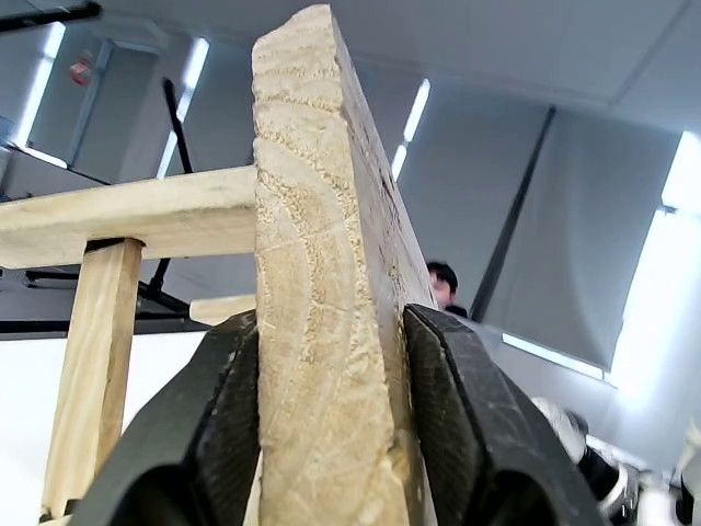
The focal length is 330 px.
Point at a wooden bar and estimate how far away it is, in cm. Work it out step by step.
Pixel: (85, 432)
Endpoints: (76, 497), (116, 240)
Span in pixels = sqrt((116 - 76)^2 + (497 - 240)^2) = 260 px
True span: about 9.5 cm
Distance = focal length * true span / span in pixels = 330 * 9.5 / 260 = 12.1 cm
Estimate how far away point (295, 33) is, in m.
0.107
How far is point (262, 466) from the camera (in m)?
0.068
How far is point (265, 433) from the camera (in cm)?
6.9
